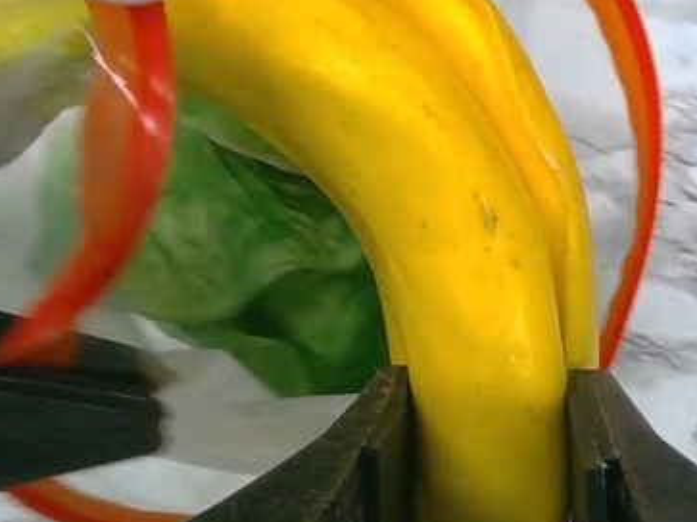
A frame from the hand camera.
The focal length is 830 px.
From the lens, the surface at [141, 496] is about 40.3 centimetres away.
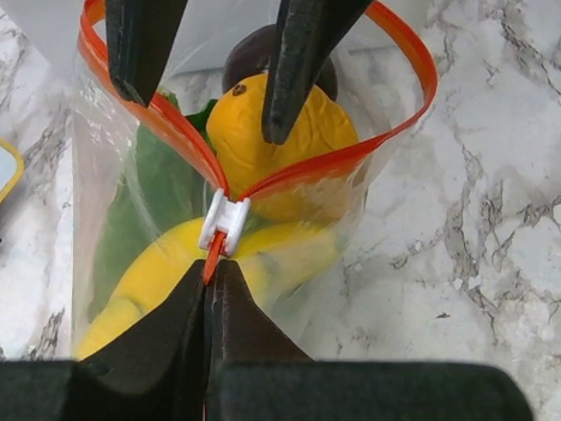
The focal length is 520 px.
From the lens, the surface at [554, 74] is about 44.4 centimetres away.
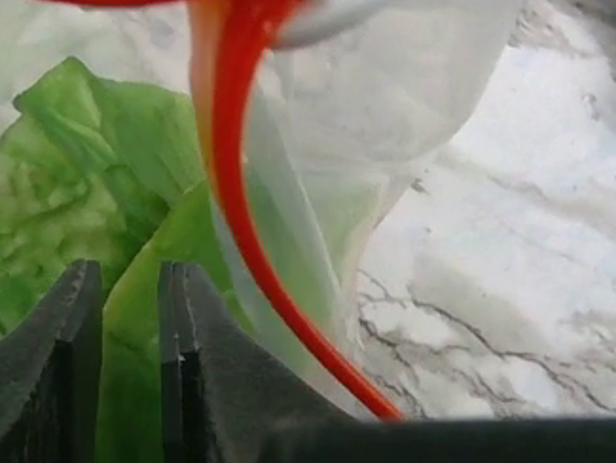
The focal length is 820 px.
From the lens, the surface at [442, 76] is about 35.2 centimetres away.
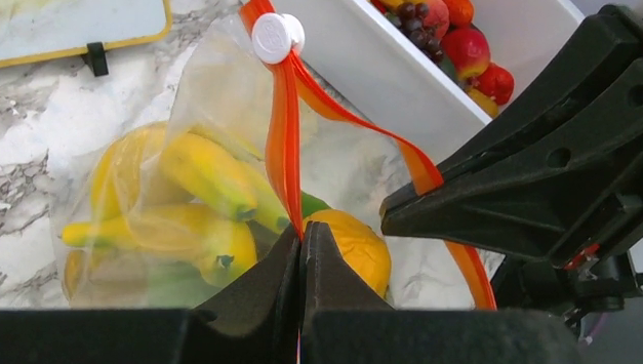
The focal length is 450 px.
From the lens, the surface at [479, 241] is about 20.9 centimetres away.
